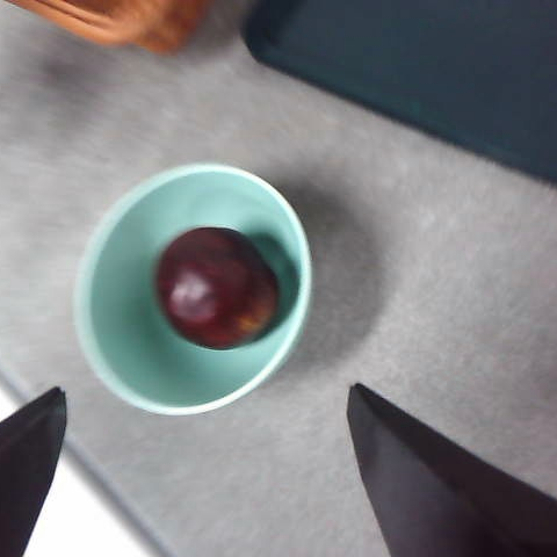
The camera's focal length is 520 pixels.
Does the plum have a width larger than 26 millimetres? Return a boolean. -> true
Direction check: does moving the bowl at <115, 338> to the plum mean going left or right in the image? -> right
